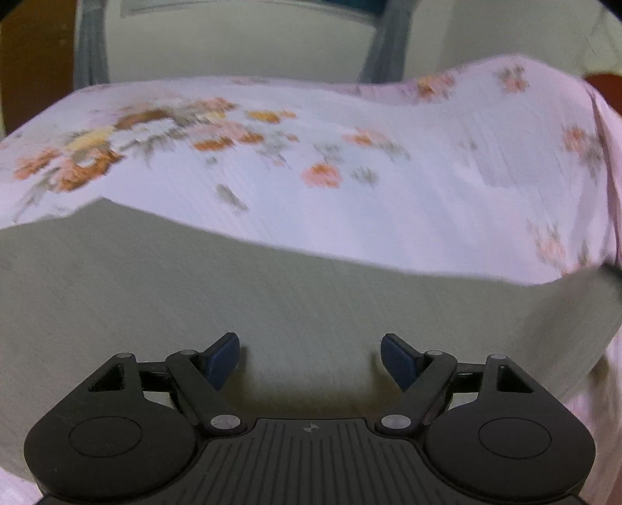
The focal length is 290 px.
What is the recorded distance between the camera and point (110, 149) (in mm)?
363

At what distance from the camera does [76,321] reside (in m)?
0.161

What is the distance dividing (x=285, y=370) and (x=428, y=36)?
2.201 metres

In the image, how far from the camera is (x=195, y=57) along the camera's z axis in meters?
1.305

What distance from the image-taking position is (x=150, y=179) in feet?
1.037

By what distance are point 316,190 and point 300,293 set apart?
0.579ft

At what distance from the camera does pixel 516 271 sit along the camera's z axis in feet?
1.045

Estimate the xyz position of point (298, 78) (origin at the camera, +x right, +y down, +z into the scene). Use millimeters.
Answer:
(-87, -1202, 1552)

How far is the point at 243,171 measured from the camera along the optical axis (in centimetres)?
35.5

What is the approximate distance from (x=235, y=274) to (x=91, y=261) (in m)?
0.131

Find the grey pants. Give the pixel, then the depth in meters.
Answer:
(233, 295), 0.209 meters

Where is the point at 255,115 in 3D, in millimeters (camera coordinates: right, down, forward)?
(-117, -315, 534)

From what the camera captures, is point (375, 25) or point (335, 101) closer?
point (335, 101)

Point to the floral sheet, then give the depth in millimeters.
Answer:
(350, 187), 374 millimeters

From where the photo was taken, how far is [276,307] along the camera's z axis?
209mm

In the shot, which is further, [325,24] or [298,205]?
[325,24]

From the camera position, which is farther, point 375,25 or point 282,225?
point 375,25

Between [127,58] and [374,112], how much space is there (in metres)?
1.649

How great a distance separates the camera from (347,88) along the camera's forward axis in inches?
37.41
